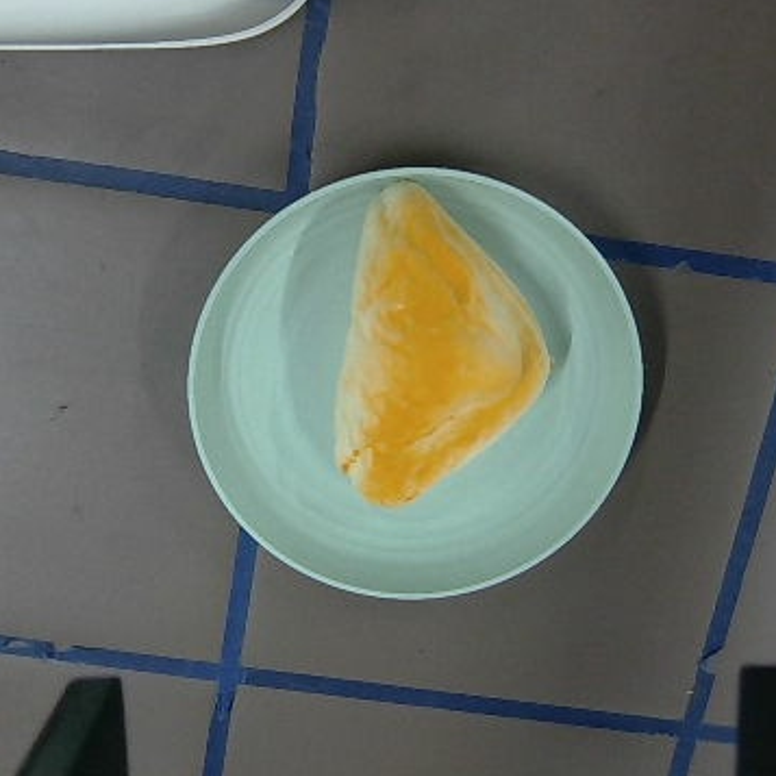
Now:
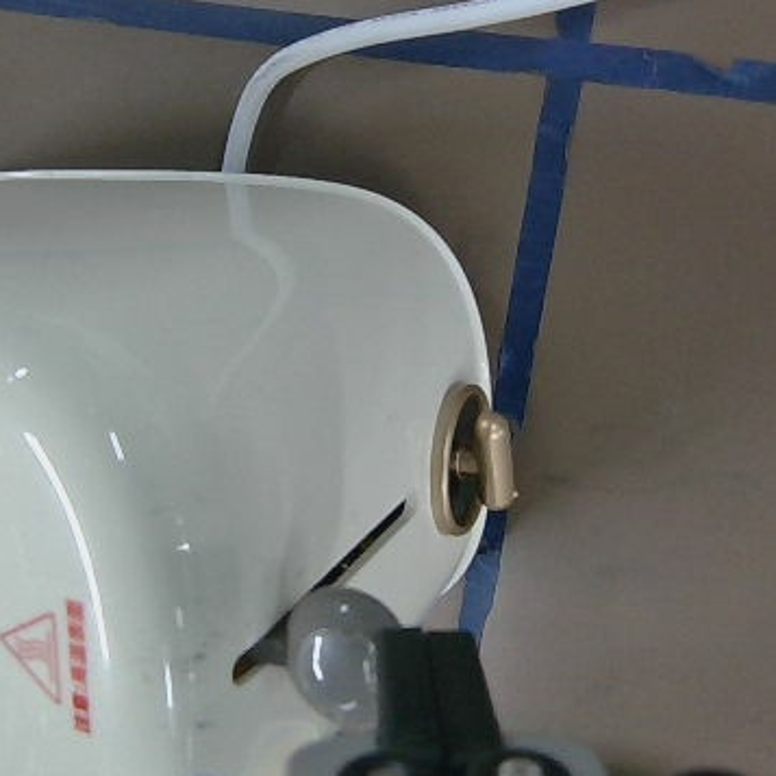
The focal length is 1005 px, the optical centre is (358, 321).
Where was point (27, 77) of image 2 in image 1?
out of view
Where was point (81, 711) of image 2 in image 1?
out of view
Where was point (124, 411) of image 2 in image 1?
out of view
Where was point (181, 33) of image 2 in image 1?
out of view
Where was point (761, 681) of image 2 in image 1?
[512, 55]
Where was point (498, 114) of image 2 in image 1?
out of view
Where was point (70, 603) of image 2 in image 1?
out of view
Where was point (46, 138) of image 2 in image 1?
out of view
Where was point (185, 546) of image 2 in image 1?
out of view
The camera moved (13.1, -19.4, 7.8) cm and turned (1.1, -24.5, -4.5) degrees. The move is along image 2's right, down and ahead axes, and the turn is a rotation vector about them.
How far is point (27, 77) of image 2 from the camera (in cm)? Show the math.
Same point in image 1: out of view, so can't triangulate
Estimated depth ~ 34.1 cm
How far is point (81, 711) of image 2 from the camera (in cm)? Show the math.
Same point in image 1: out of view, so can't triangulate
Estimated depth ~ 16.5 cm
